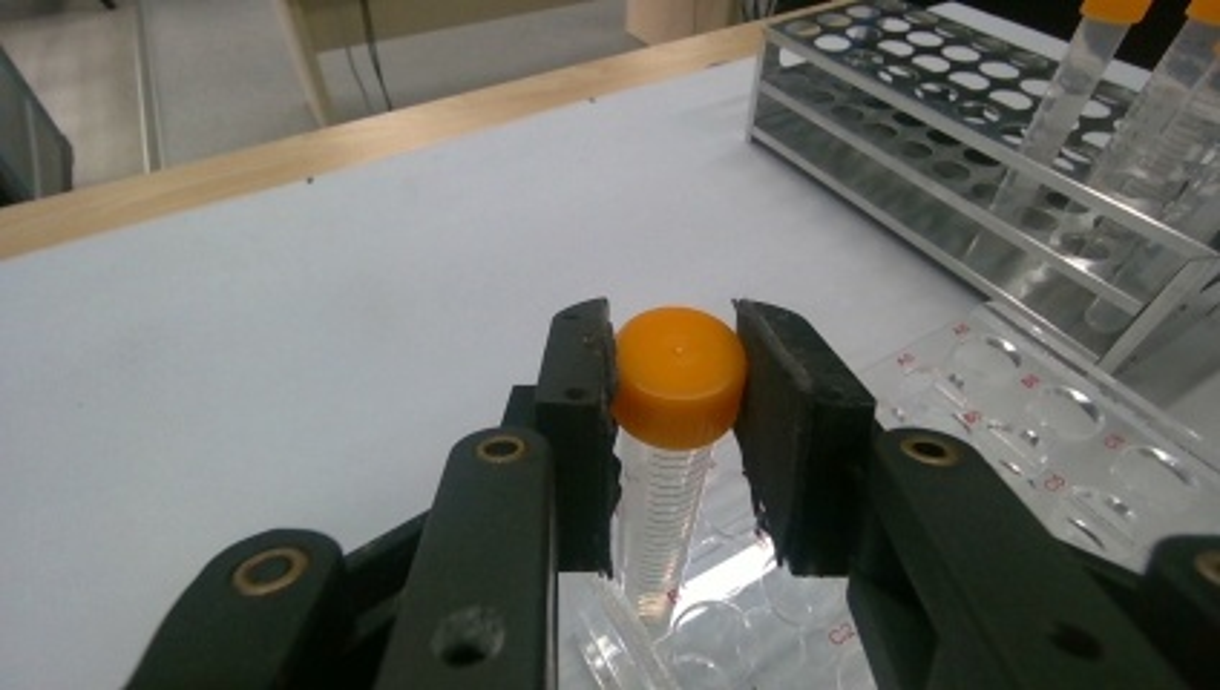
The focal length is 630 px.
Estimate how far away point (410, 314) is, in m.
0.298
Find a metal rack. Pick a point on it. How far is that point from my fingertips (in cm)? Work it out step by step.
Where the fingertips would meet: pixel (665, 356), depth ≈ 11.2 cm
Metal rack: pixel (896, 93), depth ≈ 30.1 cm
Ahead = object depth - fingertip depth = 30.1 - 11.2 = 18.9 cm
Right of the fingertips ≈ 12.9 cm
Down from the fingertips ≈ -12.4 cm
Total distance = √(ahead² + right² + down²) = √(18.9² + 12.9² + (-12.4)²) = 26.0 cm
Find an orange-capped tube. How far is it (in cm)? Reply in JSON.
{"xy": [680, 349], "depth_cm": 9.7}
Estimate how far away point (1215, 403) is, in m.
0.259
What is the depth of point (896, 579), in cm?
7.2
